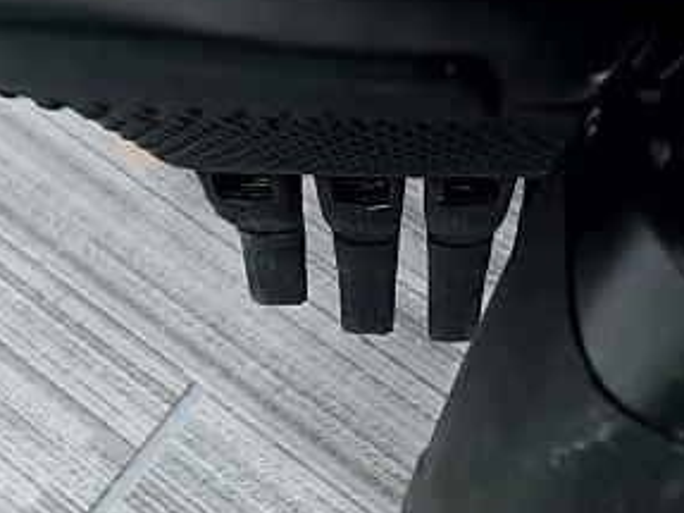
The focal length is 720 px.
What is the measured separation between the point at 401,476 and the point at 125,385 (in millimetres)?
237

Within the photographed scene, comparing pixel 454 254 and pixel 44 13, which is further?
pixel 454 254

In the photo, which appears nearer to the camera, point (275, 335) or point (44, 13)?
point (44, 13)

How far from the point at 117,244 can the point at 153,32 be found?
0.610 meters

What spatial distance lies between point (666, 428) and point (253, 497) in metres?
0.539

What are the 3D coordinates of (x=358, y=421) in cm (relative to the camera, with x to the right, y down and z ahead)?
(1.4, 13.1, 56.6)

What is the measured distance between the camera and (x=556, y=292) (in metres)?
0.069

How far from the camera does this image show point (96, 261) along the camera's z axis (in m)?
0.643

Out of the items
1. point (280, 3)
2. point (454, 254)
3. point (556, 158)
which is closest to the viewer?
point (280, 3)

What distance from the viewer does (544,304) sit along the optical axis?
0.230ft

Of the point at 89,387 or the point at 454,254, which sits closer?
the point at 454,254

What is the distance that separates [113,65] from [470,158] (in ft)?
0.130

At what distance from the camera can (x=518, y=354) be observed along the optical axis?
0.073 meters

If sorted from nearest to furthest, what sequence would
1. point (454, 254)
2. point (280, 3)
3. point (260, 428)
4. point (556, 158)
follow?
point (280, 3)
point (556, 158)
point (454, 254)
point (260, 428)

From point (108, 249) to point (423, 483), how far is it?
589 mm

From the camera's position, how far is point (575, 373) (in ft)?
0.220

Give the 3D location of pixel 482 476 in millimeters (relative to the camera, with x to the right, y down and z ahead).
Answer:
(16, 24, 78)

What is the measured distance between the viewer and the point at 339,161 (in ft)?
0.294

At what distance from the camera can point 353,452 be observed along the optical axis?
55.9 cm

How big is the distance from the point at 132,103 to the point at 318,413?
0.524 m

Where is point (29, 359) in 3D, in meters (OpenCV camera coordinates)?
(-0.254, 0.086, 0.626)

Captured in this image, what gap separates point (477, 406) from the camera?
80 mm

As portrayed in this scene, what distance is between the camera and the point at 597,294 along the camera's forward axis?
0.064m
